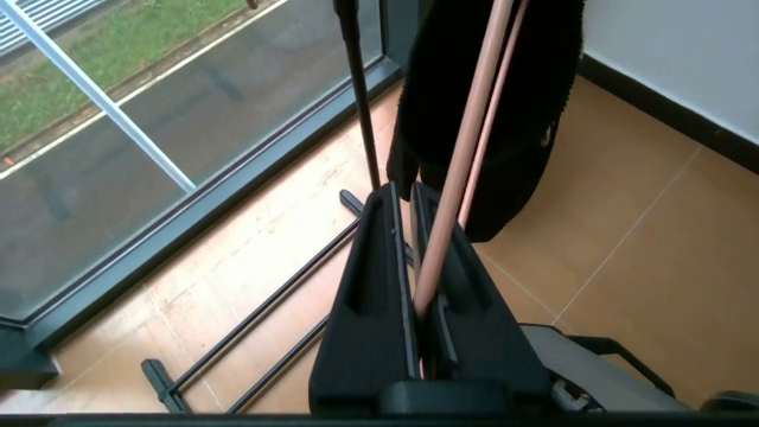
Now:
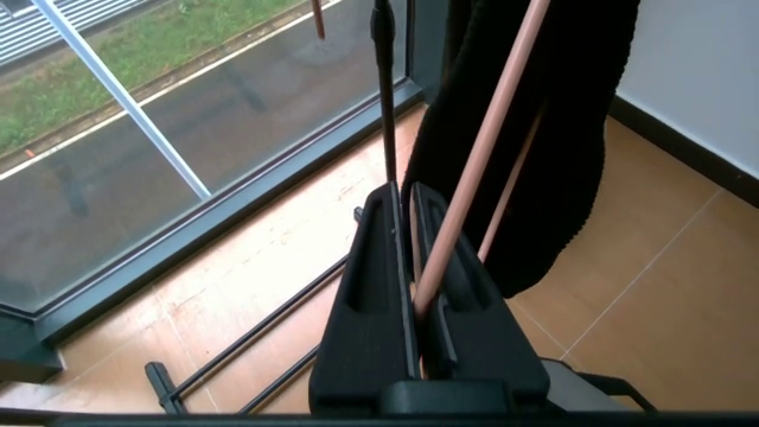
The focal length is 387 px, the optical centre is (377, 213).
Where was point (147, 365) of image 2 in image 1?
[143, 363]
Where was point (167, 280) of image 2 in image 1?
[158, 277]
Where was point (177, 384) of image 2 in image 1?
[175, 379]
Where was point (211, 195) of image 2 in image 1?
[196, 187]
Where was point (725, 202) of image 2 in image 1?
[703, 160]
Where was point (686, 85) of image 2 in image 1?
[660, 47]
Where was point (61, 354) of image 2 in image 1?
[55, 358]
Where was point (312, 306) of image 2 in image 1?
[304, 292]
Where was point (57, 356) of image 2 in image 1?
[51, 361]
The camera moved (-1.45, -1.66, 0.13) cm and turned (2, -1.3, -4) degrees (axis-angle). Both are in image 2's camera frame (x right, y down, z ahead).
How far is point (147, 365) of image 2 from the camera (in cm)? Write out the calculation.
In image 1: (143, 363)
Lens distortion: small
Without the rotation = (143, 363) rotated by (-2, 1.3, 4) degrees = (141, 360)
Disparity in x = 141 - 147 = -6 px, too small to triangulate
Depth by eye ≈ 108.8 cm
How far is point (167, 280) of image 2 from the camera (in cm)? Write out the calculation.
In image 1: (158, 277)
Lens distortion: small
Without the rotation = (158, 277) rotated by (-2, 1.3, 4) degrees = (164, 275)
Disparity in y = 275 - 280 = -5 px, too small to triangulate
Depth by eye ≈ 123.9 cm
